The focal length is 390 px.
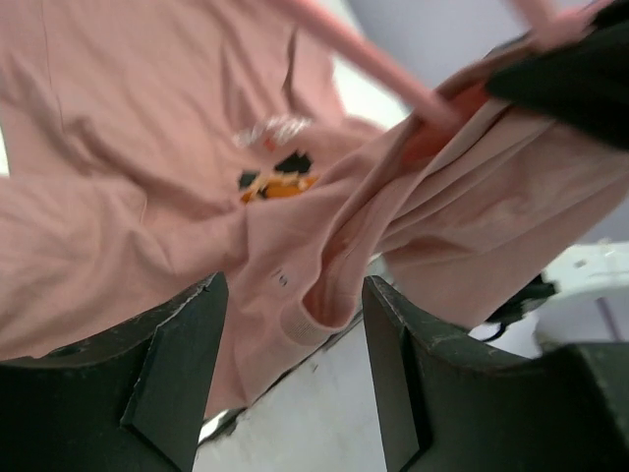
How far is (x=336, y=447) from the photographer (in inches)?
13.89

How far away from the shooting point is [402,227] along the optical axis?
24.8cm

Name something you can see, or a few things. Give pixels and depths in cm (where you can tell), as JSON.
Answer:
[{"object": "orange tag", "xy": [280, 184]}, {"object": "rolled hem", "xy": [316, 313], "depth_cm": 23.0}]

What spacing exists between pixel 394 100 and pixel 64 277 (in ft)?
1.845

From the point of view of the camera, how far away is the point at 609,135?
0.186 metres

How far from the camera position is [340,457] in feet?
1.155

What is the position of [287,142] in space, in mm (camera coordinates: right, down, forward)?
(-22, -110, 434)

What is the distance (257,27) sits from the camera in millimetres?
478

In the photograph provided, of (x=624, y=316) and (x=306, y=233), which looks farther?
(x=624, y=316)

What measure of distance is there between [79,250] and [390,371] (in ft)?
0.835

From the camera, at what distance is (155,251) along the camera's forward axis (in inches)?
12.03

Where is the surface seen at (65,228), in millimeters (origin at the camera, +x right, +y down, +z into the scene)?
(-171, -8, 270)

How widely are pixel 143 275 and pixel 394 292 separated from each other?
231 mm

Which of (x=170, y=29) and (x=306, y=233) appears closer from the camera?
(x=306, y=233)

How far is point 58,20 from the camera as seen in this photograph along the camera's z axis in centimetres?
31.6

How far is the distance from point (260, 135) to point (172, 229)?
159mm

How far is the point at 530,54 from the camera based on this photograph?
17.4 cm

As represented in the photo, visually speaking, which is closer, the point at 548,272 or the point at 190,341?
the point at 190,341
